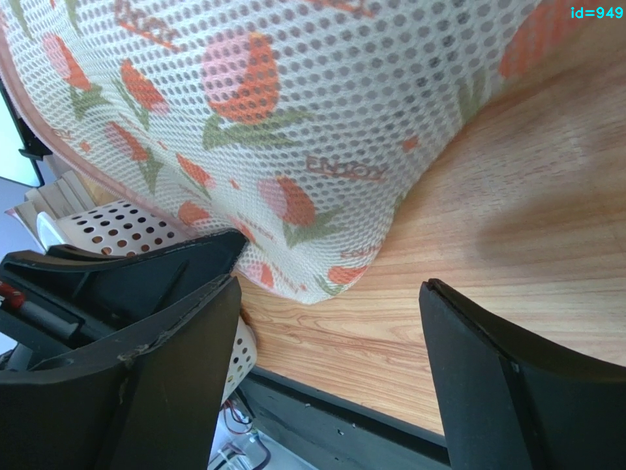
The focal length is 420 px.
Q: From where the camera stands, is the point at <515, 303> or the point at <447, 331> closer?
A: the point at <447, 331>
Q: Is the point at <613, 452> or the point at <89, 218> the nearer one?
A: the point at <613, 452>
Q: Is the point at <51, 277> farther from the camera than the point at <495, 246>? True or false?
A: true
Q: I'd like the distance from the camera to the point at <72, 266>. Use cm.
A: 22.1 centimeters
